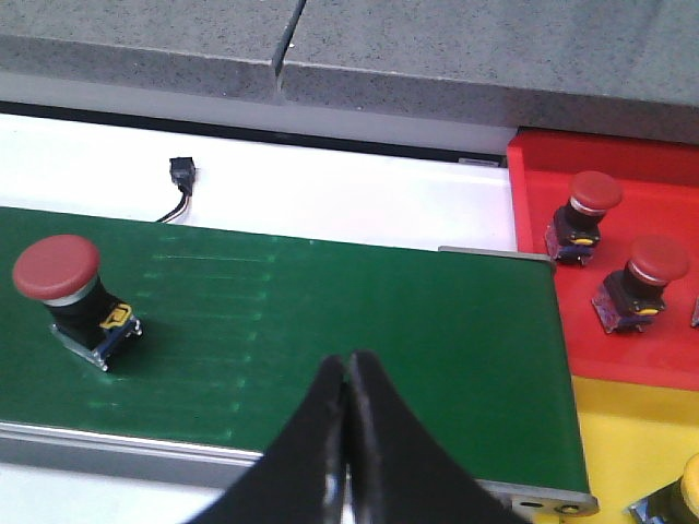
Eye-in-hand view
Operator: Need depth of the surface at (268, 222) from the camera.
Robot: 47.0 centimetres.
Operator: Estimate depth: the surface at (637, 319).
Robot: 38.4 centimetres.
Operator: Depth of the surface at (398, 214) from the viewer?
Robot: 48.1 centimetres.
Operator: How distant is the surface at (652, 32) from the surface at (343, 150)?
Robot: 31.1 centimetres.
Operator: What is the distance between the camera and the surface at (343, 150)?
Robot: 53.8 centimetres.
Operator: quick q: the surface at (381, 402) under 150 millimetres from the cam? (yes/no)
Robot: Yes.
